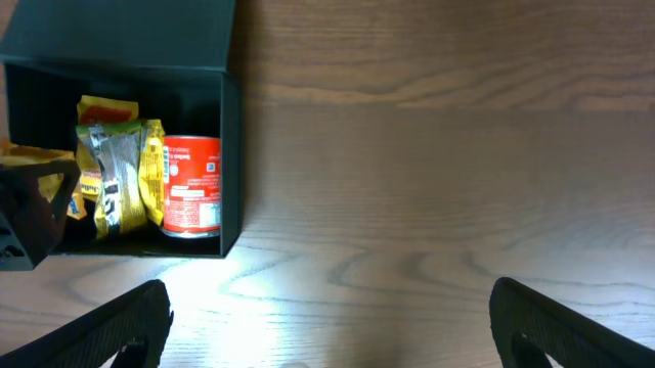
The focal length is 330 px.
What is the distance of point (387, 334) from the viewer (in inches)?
17.08

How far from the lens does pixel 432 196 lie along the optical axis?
41.4cm

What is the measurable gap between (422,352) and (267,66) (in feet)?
1.36

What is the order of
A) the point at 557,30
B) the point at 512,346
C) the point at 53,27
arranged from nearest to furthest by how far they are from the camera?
the point at 512,346 → the point at 53,27 → the point at 557,30

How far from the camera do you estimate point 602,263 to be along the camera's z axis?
0.44m

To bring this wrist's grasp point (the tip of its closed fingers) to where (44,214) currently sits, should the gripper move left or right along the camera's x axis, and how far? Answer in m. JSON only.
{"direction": "left", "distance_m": 0.207}

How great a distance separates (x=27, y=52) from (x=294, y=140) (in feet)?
0.84

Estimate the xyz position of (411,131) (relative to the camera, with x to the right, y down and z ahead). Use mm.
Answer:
(106, -62, 402)

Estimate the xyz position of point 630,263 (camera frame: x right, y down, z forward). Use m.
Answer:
(0.410, 0.108, 0.441)

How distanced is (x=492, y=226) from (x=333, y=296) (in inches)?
8.79

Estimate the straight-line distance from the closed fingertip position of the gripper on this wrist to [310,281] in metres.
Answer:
0.34

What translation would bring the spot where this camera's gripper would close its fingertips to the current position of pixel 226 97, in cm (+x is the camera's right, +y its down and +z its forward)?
(-9.5, -11.8, 22.8)

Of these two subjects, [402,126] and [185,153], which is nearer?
[185,153]

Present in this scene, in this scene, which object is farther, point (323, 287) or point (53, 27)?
point (323, 287)

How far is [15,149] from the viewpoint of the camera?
28.1 centimetres

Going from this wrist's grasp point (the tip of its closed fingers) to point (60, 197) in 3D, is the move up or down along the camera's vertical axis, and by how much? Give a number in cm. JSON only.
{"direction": "up", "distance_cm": 2.2}

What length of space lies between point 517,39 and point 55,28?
48.6 centimetres

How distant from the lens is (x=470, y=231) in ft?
1.39

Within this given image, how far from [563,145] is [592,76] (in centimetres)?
9.0

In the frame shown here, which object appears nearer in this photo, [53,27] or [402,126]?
[53,27]

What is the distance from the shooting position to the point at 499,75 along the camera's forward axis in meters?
0.40

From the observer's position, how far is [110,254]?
318mm

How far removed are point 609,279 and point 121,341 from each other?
0.57 meters

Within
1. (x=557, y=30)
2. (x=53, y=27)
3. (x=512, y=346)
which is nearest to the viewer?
(x=512, y=346)

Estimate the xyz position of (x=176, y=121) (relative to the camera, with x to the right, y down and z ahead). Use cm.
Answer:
(-17.1, -7.1, 38.2)

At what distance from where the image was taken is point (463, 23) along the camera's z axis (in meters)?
0.39

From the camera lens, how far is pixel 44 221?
243 millimetres
